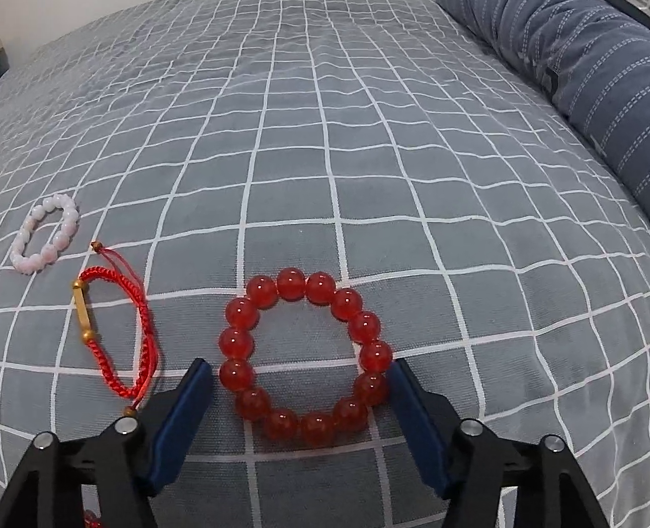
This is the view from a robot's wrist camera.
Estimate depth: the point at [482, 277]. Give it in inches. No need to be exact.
6 in
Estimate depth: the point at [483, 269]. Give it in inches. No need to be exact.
6 in
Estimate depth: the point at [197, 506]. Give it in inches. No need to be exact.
3 in
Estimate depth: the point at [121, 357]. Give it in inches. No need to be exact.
4 in
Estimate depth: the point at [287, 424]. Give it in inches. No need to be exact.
4 in
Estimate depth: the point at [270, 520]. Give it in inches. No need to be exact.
3 in
